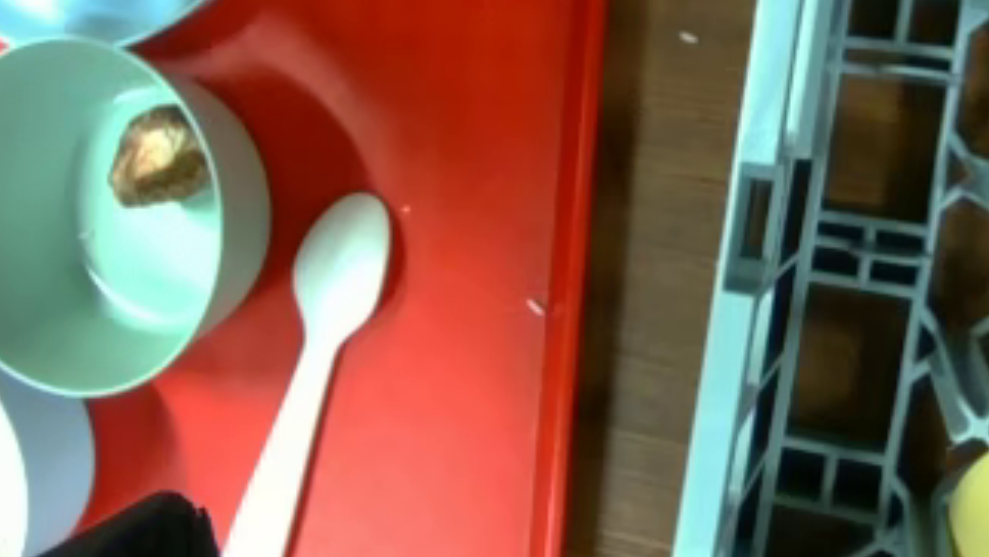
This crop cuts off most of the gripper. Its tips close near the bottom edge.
The small brown food scrap at (157, 172) sideways from the fingers: how far? A rough figure will do. Reply in plain English.

Approximately 0.16 m to the left.

please estimate depth for the small brown food scrap at (157, 172)
A rough figure will do. Reply in plain English.

The depth is 0.33 m.

